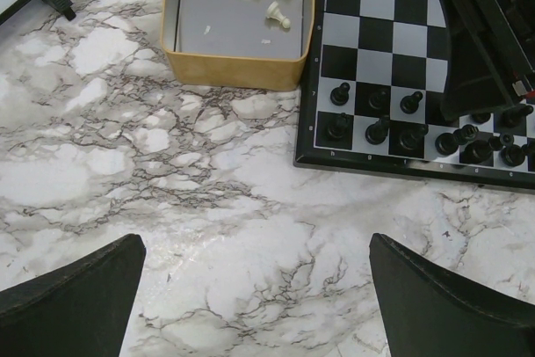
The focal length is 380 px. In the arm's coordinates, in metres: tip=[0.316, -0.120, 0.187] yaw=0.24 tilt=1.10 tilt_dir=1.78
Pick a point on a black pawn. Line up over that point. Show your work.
Black pawn: pixel (339, 95)
Going straight down, the gripper lands at: (250, 263)
Error right in the image ~ 0.073 m
Error up in the image ~ 0.138 m
Image right, in the arm's axes = (cos(yaw), sin(yaw)) = (cos(0.24), sin(0.24)) = (0.971, 0.238)
Image up, in the arm's axes = (-sin(yaw), cos(yaw)) = (-0.238, 0.971)
Move = error right * image right + error up * image up = 0.073 * (0.971, 0.238) + 0.138 * (-0.238, 0.971) = (0.038, 0.151) m
New position = tip + move = (0.316, -0.120) + (0.038, 0.151) = (0.354, 0.031) m
Length of the move = sqrt(0.038**2 + 0.151**2) = 0.156 m
Lined up to begin with (within 0.02 m)? 0.156 >= 0.02, so no
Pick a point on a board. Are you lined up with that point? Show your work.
Board: pixel (380, 36)
Going straight down, the gripper lands at: (250, 263)
Error right in the image ~ 0.115 m
Error up in the image ~ 0.200 m
Image right, in the arm's axes = (cos(yaw), sin(yaw)) = (cos(0.24), sin(0.24)) = (0.971, 0.238)
Image up, in the arm's axes = (-sin(yaw), cos(yaw)) = (-0.238, 0.971)
Move = error right * image right + error up * image up = 0.115 * (0.971, 0.238) + 0.200 * (-0.238, 0.971) = (0.064, 0.222) m
New position = tip + move = (0.316, -0.120) + (0.064, 0.222) = (0.380, 0.102) m
Length of the move = sqrt(0.064**2 + 0.222**2) = 0.231 m
Lined up (within 0.02 m)? 0.231 >= 0.02, so no
